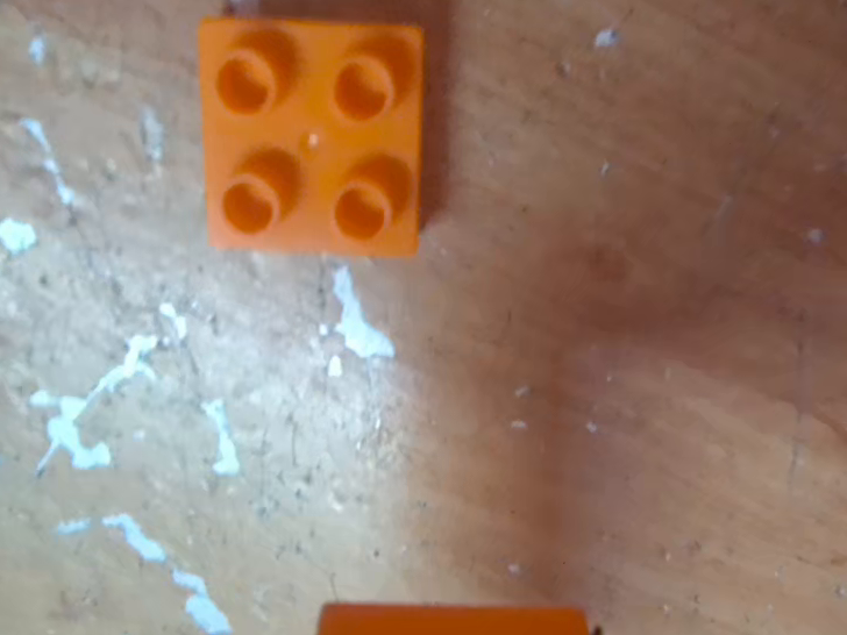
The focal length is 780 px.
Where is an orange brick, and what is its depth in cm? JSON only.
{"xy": [310, 92], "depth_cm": 11.1}
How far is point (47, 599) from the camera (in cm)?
15.2
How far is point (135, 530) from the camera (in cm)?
14.6
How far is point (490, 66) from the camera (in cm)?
11.9
